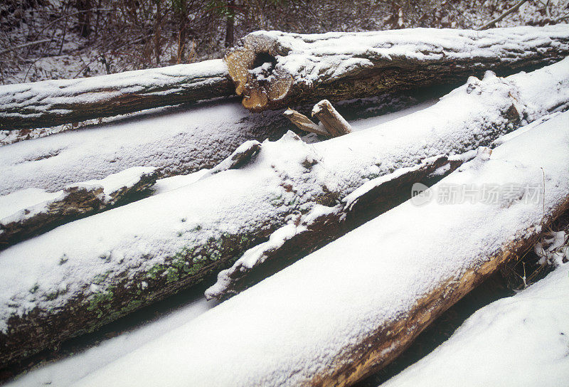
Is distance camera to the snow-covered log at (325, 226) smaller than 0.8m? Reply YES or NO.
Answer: NO.
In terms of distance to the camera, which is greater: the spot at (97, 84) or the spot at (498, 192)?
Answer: The spot at (97, 84).
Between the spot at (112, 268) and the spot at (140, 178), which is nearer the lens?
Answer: The spot at (112, 268).
